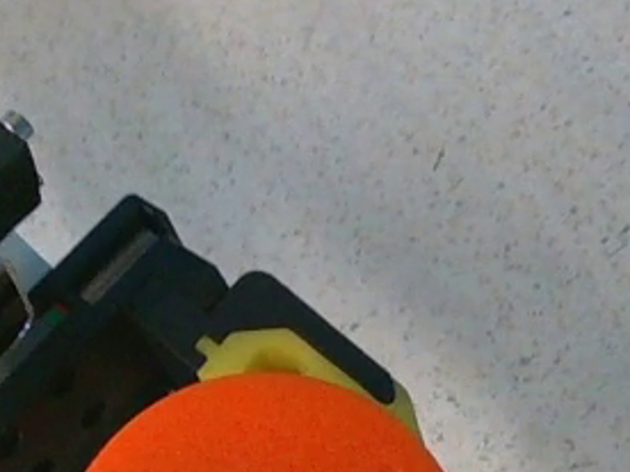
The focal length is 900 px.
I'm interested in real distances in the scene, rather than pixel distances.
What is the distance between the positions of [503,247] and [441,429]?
0.099 metres

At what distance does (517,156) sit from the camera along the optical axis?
1.566ft

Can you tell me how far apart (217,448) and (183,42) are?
49.1 centimetres

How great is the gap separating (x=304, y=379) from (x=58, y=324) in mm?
92

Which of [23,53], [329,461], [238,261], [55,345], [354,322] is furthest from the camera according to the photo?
[23,53]

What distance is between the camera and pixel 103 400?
18.2cm

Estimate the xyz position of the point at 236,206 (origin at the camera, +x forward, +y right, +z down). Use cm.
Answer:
(50.2, -4.4, -1.6)

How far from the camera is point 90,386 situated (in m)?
0.181

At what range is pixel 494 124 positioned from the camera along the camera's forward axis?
489mm

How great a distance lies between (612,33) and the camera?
49.9 centimetres

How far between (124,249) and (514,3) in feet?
1.270

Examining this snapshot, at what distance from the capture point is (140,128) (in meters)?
0.542

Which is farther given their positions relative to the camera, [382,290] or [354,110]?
[354,110]

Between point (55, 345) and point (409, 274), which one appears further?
point (409, 274)

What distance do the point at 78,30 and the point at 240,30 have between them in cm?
11.4

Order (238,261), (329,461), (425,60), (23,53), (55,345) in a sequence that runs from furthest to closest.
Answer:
(23,53)
(425,60)
(238,261)
(55,345)
(329,461)

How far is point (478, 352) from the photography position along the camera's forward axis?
1.421 ft

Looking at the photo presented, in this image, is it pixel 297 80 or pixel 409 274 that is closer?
pixel 409 274

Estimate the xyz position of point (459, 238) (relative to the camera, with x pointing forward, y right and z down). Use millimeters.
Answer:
(463, 74, 2)

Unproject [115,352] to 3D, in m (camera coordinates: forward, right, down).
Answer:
(0.183, -0.041, 0.024)

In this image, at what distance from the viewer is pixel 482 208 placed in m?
0.468

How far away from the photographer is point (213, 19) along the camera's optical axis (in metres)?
0.569

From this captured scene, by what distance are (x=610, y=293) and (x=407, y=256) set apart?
10.1 cm
